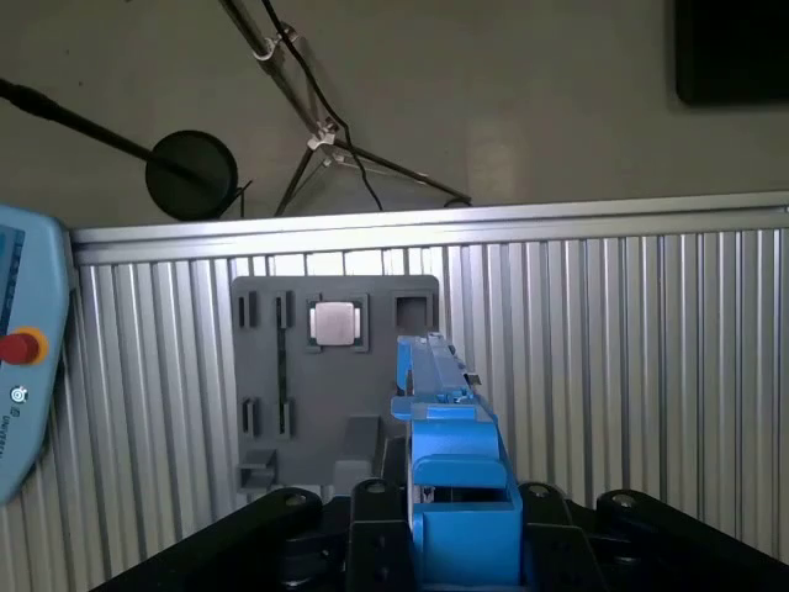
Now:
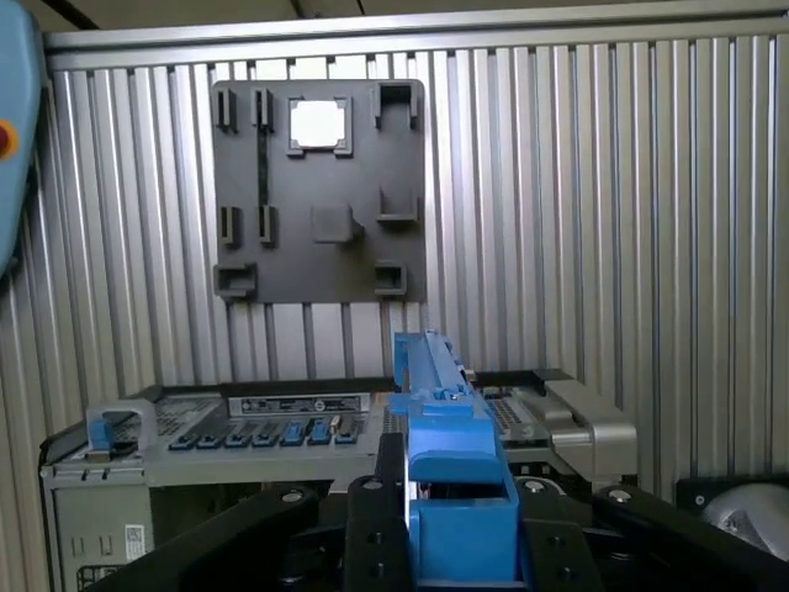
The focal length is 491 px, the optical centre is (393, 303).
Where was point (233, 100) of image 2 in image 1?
[253, 299]
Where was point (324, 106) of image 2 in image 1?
[342, 307]
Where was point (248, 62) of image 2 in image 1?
[266, 256]
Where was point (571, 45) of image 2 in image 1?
[582, 239]
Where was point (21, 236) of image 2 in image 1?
[49, 424]
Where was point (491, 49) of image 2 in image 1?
[504, 244]
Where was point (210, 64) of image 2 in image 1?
[230, 259]
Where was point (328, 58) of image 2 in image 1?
[344, 252]
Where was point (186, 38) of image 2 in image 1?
[207, 234]
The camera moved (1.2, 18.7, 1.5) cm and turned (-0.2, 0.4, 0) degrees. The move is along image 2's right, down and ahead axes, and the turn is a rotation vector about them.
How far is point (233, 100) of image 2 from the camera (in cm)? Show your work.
Same point in image 1: (253, 299)
Lens distortion: small
Corrected for the turn = (253, 299) rotated by (0.2, -0.4, 0) degrees = (249, 297)
Shift in y = 297 − 100 = 197 px
Pixels from centre = 297 − 303 = -6 px
Depth = (focal length × move down − pixels from centre × move ahead) / shift = (491 × 18.7 − (-6) × 1.5) / 197 = (9181.7 − (-9)) / 197 = 9190.7 / 197 = 46.7 cm
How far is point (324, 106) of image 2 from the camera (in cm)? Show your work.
Same point in image 1: (342, 307)
Lens distortion: small
Corrected for the turn = (342, 307) rotated by (0.2, -0.4, 0) degrees = (339, 305)
Shift in y = 305 − 106 = 199 px
Pixels from centre = 305 − 303 = 2 px
Depth = (focal length × move down − pixels from centre × move ahead) / shift = (491 × 18.7 − 2 × 1.5) / 199 = (9181.7 − 3) / 199 = 9178.7 / 199 = 46.1 cm
